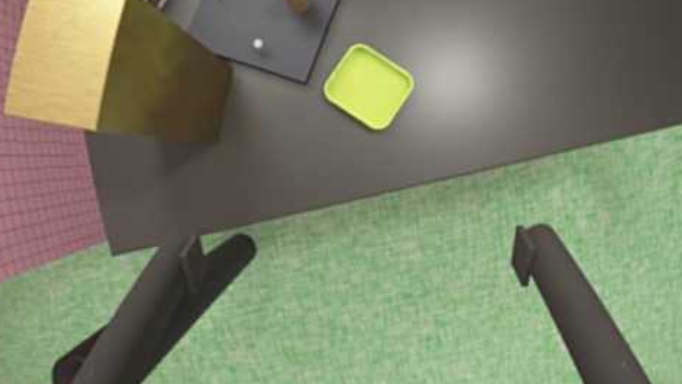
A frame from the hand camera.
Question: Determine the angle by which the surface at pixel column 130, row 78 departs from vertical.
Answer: 0°

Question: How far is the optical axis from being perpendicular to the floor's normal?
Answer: 86°

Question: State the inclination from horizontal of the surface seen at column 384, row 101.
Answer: 0°

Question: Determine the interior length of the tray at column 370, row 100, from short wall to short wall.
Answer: 6.3 cm

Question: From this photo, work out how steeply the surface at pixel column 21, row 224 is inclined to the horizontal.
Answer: 90°

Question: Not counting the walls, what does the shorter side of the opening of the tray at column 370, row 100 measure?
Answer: 5.5 cm

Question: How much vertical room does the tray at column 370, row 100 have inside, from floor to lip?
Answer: 1.2 cm

